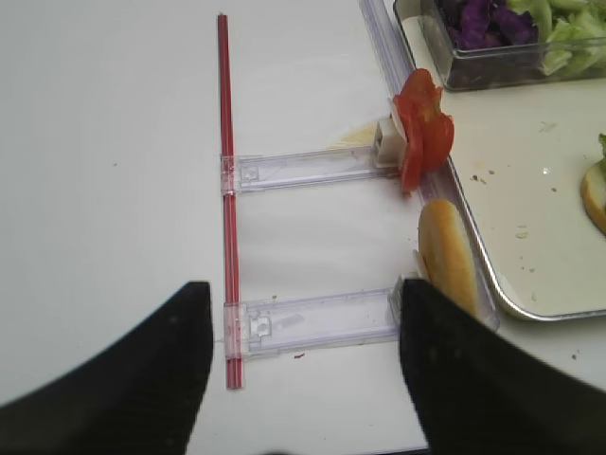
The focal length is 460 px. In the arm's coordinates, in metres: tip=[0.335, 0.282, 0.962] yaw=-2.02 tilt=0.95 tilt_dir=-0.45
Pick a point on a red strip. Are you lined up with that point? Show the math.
Red strip: pixel (232, 269)
Spot straight below the gripper: (304, 428)
Error right in the picture: about -0.055 m
Error up in the picture: about 0.109 m
Picture right, in the arm's axes = (cos(yaw), sin(yaw)) = (cos(-2.02), sin(-2.02)) = (-0.434, -0.901)
Picture up, in the arm's axes = (-sin(yaw), cos(yaw)) = (0.901, -0.434)
Move = error right * picture right + error up * picture up = -0.055 * (-0.434, -0.901) + 0.109 * (0.901, -0.434) = (0.122, 0.002) m
Target = tip + move = (0.335, 0.282) + (0.122, 0.002) = (0.457, 0.284) m
Distance to move = sqrt(0.122^2 + 0.002^2) = 0.122 m
Lined up (within 0.02 m)? 0.122 >= 0.02, so no
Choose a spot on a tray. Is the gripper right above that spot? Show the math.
Tray: pixel (525, 149)
Spot straight below the gripper: (304, 428)
Error right in the picture: about 0.194 m
Error up in the picture: about 0.219 m
Picture right, in the arm's axes = (cos(yaw), sin(yaw)) = (cos(-2.02), sin(-2.02)) = (-0.434, -0.901)
Picture up, in the arm's axes = (-sin(yaw), cos(yaw)) = (0.901, -0.434)
Move = error right * picture right + error up * picture up = 0.194 * (-0.434, -0.901) + 0.219 * (0.901, -0.434) = (0.113, -0.270) m
Target = tip + move = (0.335, 0.282) + (0.113, -0.270) = (0.448, 0.012) m
Distance to move = sqrt(0.113^2 + (-0.270)^2) = 0.293 m
Lined up (within 0.02 m)? 0.293 >= 0.02, so no
